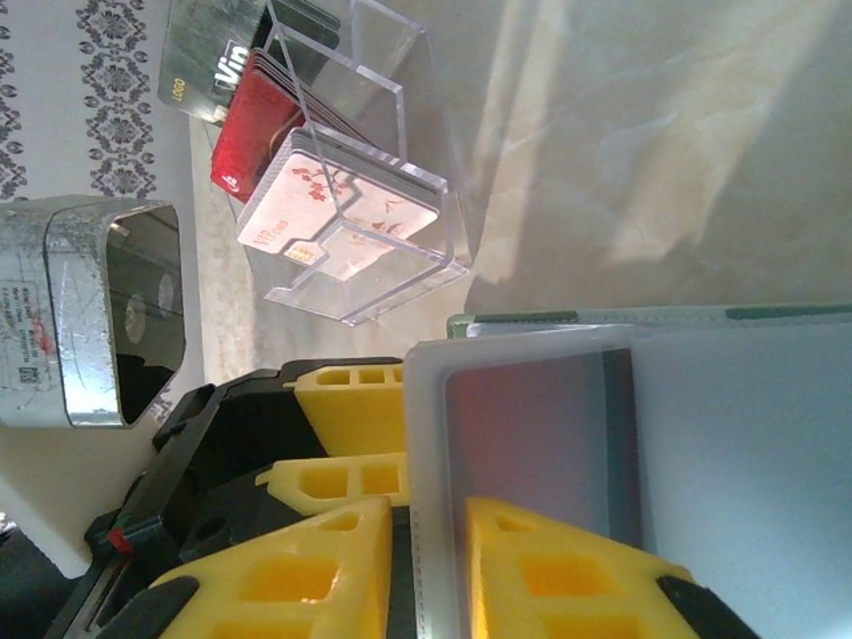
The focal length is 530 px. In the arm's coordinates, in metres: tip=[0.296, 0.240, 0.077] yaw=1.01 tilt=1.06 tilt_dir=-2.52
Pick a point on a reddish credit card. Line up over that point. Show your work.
Reddish credit card: pixel (264, 113)
Where the gripper would land: (435, 521)
Gap right in the image ≈ -0.119 m
Gap up in the image ≈ 0.100 m
Image right, in the arm's axes = (cos(yaw), sin(yaw)) = (cos(1.01), sin(1.01)) = (0.532, 0.847)
Image up, in the arm's axes = (-sin(yaw), cos(yaw)) = (-0.847, 0.532)
Move = gap right * image right + gap up * image up = -0.119 * (0.532, 0.847) + 0.100 * (-0.847, 0.532) = (-0.148, -0.048) m
Target = tip + move = (0.296, 0.240) + (-0.148, -0.048) = (0.148, 0.192) m
Length of the move = sqrt((-0.148)^2 + (-0.048)^2) = 0.156 m
Lined up to begin with (within 0.02 m)? 0.156 >= 0.02, so no
